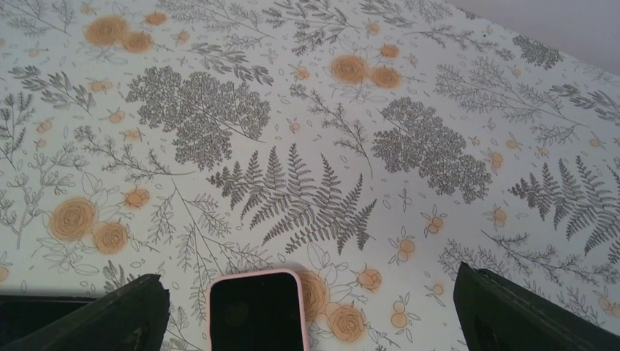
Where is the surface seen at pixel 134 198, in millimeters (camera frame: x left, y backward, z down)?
(161, -284, 18)

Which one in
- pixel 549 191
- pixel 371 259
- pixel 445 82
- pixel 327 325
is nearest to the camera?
pixel 327 325

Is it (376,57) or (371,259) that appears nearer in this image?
(371,259)

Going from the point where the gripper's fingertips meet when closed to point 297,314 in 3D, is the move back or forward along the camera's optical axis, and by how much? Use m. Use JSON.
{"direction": "forward", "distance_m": 0.151}

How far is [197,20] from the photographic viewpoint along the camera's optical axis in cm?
36.6

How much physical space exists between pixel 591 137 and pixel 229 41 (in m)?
0.40

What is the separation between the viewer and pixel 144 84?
330 millimetres

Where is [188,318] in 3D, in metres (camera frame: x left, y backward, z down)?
(0.098, -0.250, 0.112)

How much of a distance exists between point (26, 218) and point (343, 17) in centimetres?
38.2

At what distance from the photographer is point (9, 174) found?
0.29 metres

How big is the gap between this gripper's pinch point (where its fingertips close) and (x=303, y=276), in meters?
0.18

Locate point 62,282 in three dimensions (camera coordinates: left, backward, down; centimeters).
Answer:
(20.6, -25.7, 8.6)

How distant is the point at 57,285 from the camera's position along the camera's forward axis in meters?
0.26

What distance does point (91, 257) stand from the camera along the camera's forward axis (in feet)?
0.87

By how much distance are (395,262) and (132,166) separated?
10.16 inches

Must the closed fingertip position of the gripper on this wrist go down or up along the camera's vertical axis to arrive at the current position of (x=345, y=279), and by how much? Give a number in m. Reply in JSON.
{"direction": "down", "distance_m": 0.052}

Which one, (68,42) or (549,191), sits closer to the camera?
(549,191)

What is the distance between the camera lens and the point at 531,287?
267 millimetres

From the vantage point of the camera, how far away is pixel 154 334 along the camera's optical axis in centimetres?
8.9

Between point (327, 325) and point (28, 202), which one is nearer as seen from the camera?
point (327, 325)

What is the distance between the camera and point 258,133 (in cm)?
31.3

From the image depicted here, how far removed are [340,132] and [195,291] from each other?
0.642ft

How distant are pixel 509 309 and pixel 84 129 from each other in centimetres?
36.8

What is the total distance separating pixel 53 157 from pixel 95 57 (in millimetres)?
122

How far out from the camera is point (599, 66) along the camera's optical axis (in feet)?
1.19

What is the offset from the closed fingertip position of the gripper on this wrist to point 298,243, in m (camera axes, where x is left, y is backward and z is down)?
(0.013, -0.179, 0.023)

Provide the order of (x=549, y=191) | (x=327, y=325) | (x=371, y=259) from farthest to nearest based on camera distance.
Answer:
(x=549, y=191) → (x=371, y=259) → (x=327, y=325)
